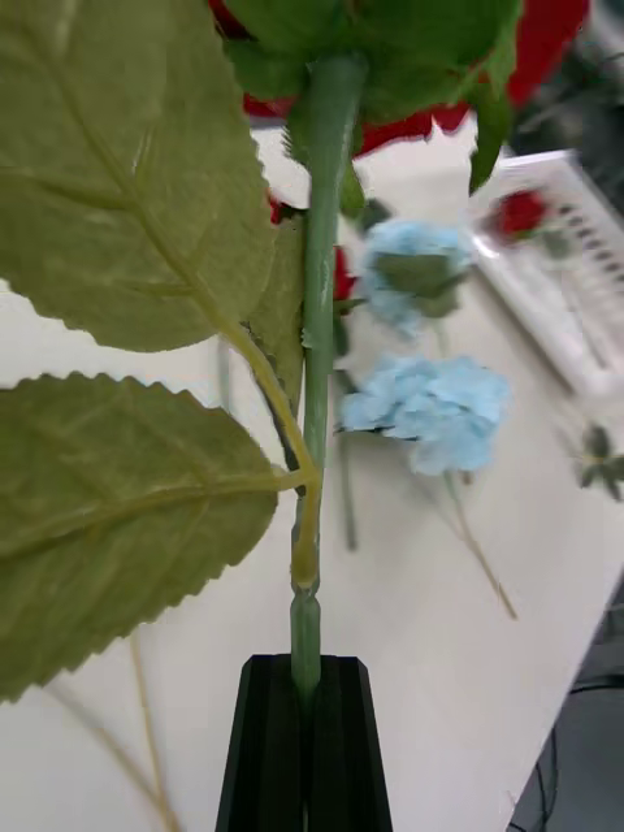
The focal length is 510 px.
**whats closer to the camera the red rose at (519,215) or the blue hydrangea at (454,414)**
the blue hydrangea

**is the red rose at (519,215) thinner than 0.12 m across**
yes

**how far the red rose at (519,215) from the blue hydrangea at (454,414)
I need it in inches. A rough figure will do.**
19 in

